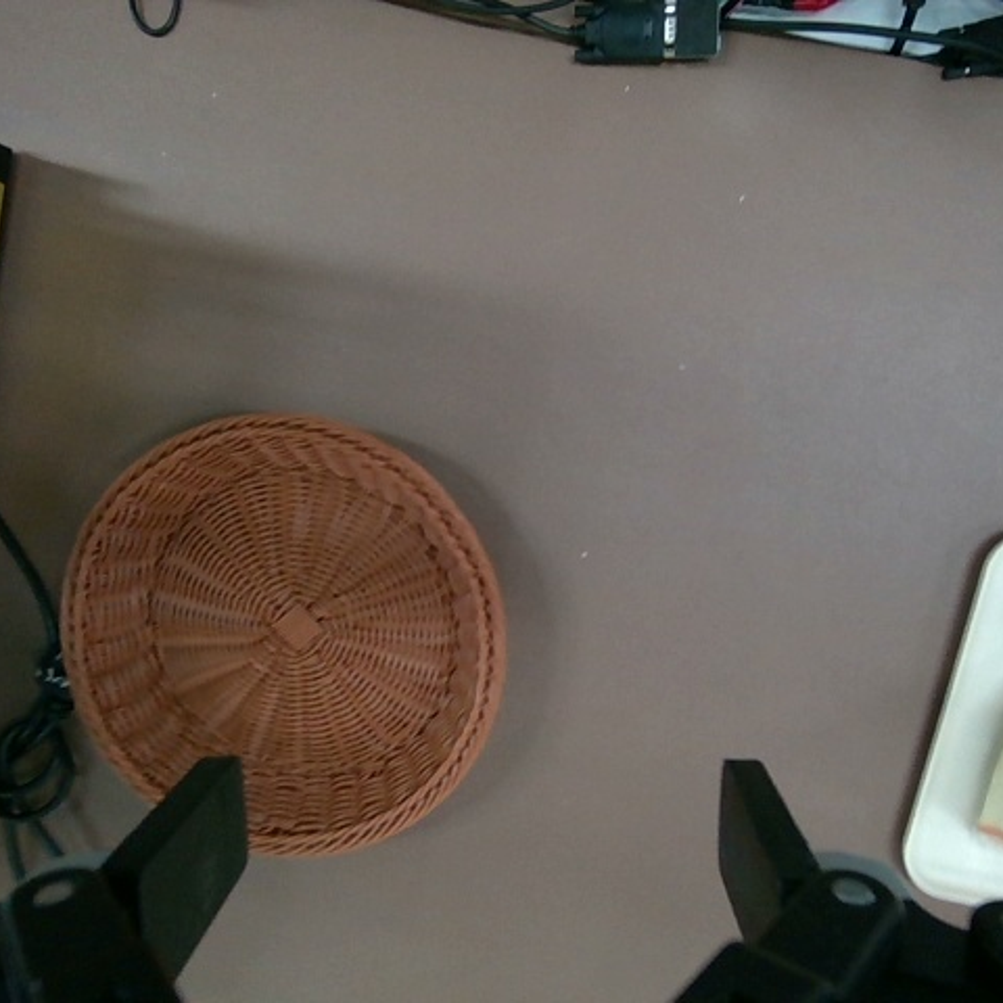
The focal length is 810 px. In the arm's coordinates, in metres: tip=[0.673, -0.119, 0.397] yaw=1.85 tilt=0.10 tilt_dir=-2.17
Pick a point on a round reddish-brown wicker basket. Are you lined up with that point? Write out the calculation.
Round reddish-brown wicker basket: at (285, 600)
Going straight down, the gripper lands at: (565, 536)
Offset right in the picture ≈ -0.192 m
Offset up in the picture ≈ -0.041 m
Picture right, in the arm's axes = (cos(yaw), sin(yaw)) = (cos(1.85), sin(1.85)) = (-0.276, 0.961)
Picture up, in the arm's axes = (-sin(yaw), cos(yaw)) = (-0.961, -0.276)
Move = offset right * picture right + offset up * picture up = -0.192 * (-0.276, 0.961) + (-0.041) * (-0.961, -0.276) = (0.092, -0.173) m
New position = tip + move = (0.673, -0.119) + (0.092, -0.173) = (0.765, -0.292) m
Length of the move = sqrt(0.092^2 + (-0.173)^2) = 0.196 m
Lined up (within 0.02 m)? 0.196 >= 0.02, so no
